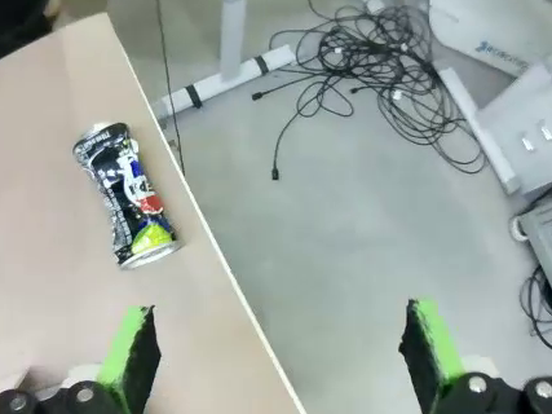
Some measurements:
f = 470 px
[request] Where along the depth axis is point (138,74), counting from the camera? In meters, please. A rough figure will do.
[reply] About 1.36 m from the camera.
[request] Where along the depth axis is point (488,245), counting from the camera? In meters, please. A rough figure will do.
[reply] About 1.31 m from the camera.
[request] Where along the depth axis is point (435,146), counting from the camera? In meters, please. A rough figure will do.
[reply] About 1.36 m from the camera.
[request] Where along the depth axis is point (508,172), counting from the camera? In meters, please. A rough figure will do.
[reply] About 1.35 m from the camera.
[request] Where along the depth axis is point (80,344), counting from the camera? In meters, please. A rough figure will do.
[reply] About 0.35 m from the camera.
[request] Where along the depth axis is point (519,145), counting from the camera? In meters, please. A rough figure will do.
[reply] About 1.27 m from the camera.
